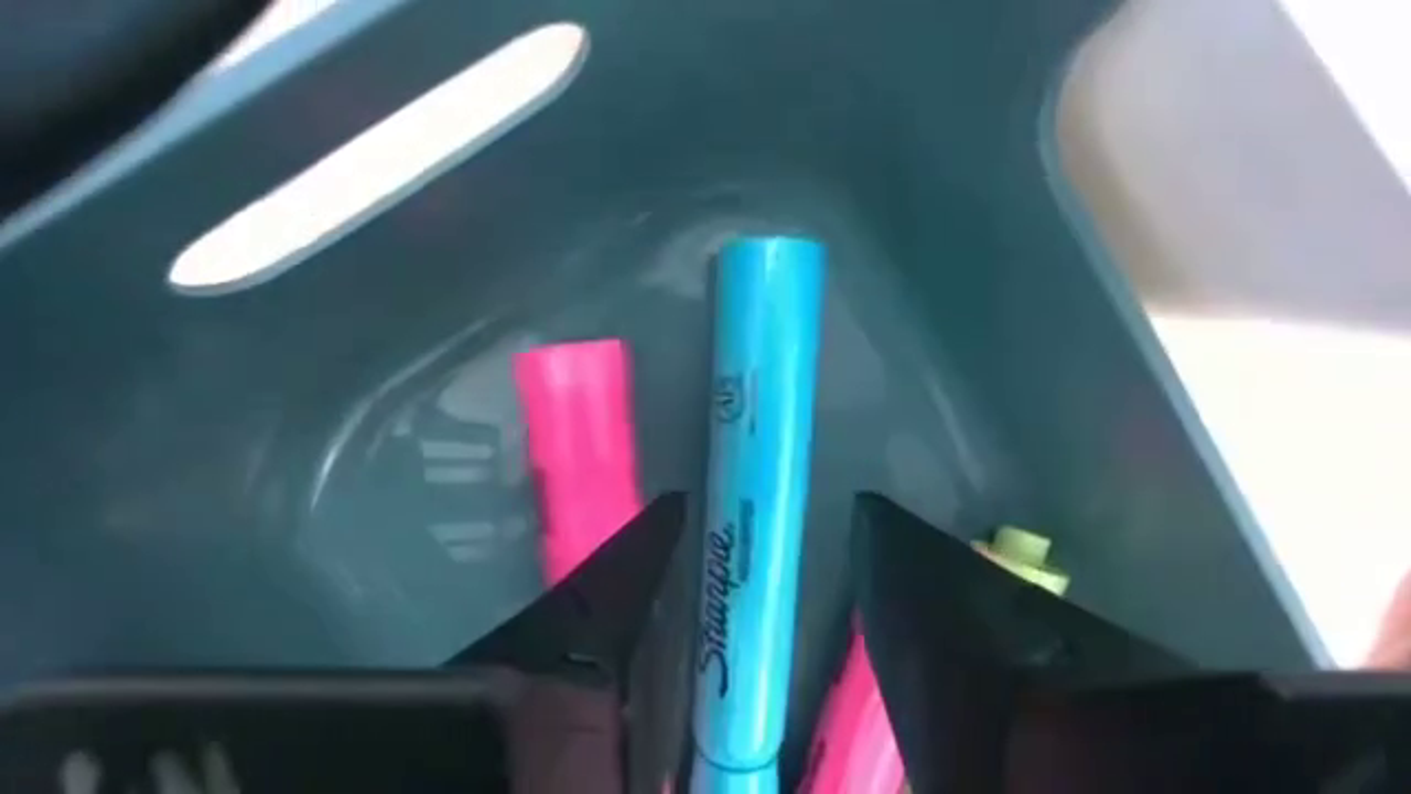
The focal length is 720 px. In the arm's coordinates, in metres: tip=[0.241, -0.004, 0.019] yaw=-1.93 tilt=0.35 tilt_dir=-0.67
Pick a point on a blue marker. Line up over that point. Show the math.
Blue marker: at (750, 508)
Where the gripper would land: (756, 509)
Gap right in the picture ≈ -0.001 m
Gap up in the picture ≈ 0.000 m
Picture right, in the arm's axes = (cos(yaw), sin(yaw)) = (cos(-1.93), sin(-1.93)) = (-0.352, -0.936)
Picture up, in the arm's axes = (-sin(yaw), cos(yaw)) = (0.936, -0.352)
Move = gap right * picture right + gap up * picture up = -0.001 * (-0.352, -0.936) + 0.000 * (0.936, -0.352) = (0.000, 0.001) m
Target = tip + move = (0.241, -0.004) + (0.000, 0.001) = (0.241, -0.003) m
Distance to move = sqrt(0.000^2 + 0.001^2) = 0.001 m
Lined up before moving (within 0.02 m)? 0.001 < 0.02, so yes
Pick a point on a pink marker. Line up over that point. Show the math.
Pink marker: at (578, 451)
Where the gripper would land: (756, 509)
Gap right in the picture ≈ -0.031 m
Gap up in the picture ≈ 0.011 m
Picture right, in the arm's axes = (cos(yaw), sin(yaw)) = (cos(-1.93), sin(-1.93)) = (-0.352, -0.936)
Picture up, in the arm's axes = (-sin(yaw), cos(yaw)) = (0.936, -0.352)
Move = gap right * picture right + gap up * picture up = -0.031 * (-0.352, -0.936) + 0.011 * (0.936, -0.352) = (0.021, 0.025) m
Target = tip + move = (0.241, -0.004) + (0.021, 0.025) = (0.262, 0.021) m
Distance to move = sqrt(0.021^2 + 0.025^2) = 0.033 m
Lined up before moving (within 0.02 m)? 0.033 >= 0.02, so no
